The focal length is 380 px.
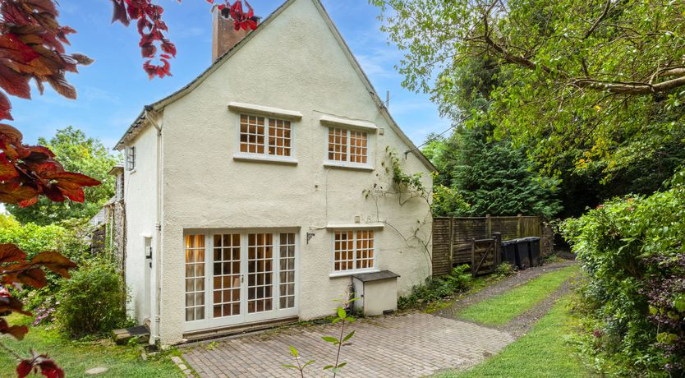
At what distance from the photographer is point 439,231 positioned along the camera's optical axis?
13633 mm

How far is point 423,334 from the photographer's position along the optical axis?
9156mm

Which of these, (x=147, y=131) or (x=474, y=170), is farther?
(x=474, y=170)

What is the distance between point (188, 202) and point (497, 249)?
12.0 meters

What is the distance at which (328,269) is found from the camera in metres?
10.7

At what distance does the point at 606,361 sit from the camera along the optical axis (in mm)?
6453

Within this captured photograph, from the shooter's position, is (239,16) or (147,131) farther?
(147,131)

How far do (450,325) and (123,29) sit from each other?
386 inches

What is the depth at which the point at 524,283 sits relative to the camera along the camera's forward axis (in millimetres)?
13445

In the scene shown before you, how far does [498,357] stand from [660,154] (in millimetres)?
14627

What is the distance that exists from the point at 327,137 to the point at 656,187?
1684cm

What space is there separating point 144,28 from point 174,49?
230mm

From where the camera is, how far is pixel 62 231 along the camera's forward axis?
43.4ft

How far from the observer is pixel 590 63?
25.5 feet

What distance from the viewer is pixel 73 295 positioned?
362 inches

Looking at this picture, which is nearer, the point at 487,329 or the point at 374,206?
the point at 487,329

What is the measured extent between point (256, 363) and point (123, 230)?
23.2 feet

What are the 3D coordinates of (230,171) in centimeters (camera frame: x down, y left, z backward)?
(-44, 277, -939)

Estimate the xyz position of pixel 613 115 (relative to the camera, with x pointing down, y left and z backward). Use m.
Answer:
(-1.55, -5.72, -8.01)

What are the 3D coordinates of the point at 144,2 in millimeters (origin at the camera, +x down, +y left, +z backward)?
(-1015, 1073, -2066)

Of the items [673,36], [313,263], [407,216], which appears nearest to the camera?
[673,36]

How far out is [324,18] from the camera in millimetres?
10898

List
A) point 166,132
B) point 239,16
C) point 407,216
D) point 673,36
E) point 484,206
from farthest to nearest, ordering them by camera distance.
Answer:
point 484,206, point 407,216, point 166,132, point 673,36, point 239,16
